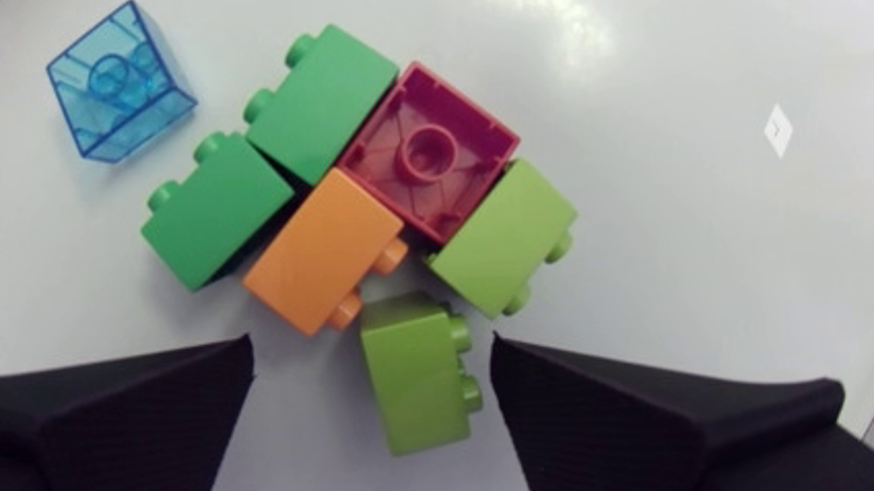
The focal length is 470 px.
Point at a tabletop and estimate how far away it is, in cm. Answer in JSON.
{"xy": [720, 15], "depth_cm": 12.9}
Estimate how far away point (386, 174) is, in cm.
10.9
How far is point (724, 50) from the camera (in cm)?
13.0
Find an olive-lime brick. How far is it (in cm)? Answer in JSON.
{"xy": [415, 370], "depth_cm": 9.8}
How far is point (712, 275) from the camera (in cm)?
13.2
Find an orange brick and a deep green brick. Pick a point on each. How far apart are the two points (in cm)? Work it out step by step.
Orange brick: pixel (330, 250), depth: about 9.6 cm
Deep green brick: pixel (219, 207), depth: about 9.5 cm
Offset in the image plane: about 2.5 cm
Depth offset = 9.6 - 9.5 = 0.1 cm
Straight-line distance = sqrt(offset in the image plane^2 + depth offset^2) = sqrt(2.5^2 + 0.1^2) = 2.5 cm
